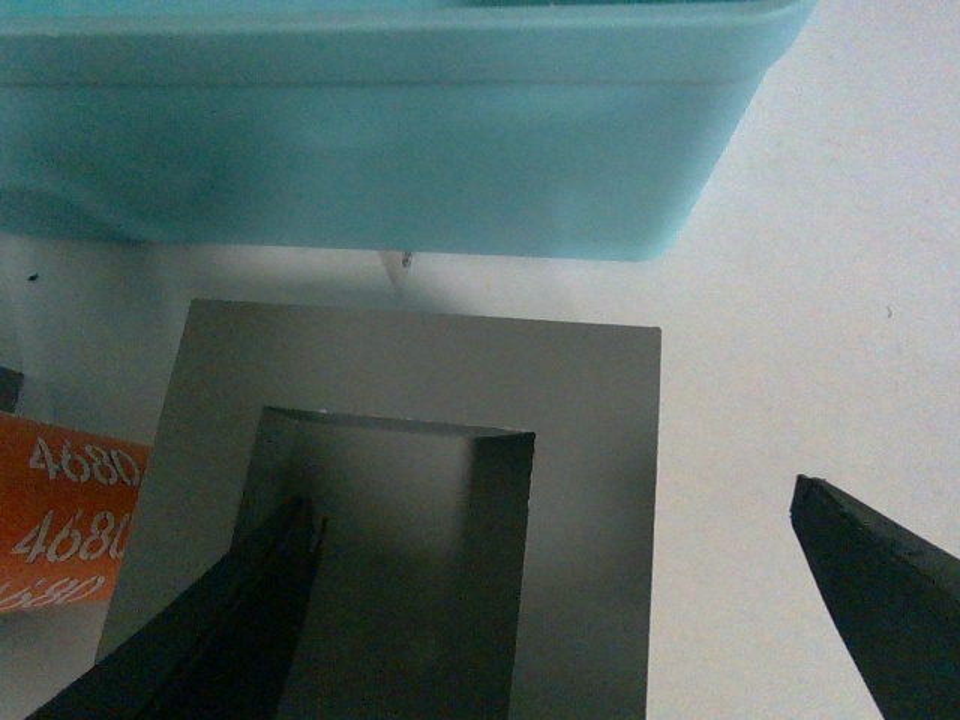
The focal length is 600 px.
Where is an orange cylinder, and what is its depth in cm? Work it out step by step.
Location: (68, 480)
Edge pixels: (74, 602), (75, 431)
Size in the image = sqrt((75 - 74)**2 + (602 - 431)**2) = 171 px
True size ~ 4.2 cm
Depth = focal length * true size / size in the image = 600 * 4.2 / 171 = 14.7 cm
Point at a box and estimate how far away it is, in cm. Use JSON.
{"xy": [444, 126], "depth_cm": 12.0}
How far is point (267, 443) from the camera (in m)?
0.11
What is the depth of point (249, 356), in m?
0.11
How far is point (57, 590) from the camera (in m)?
0.14
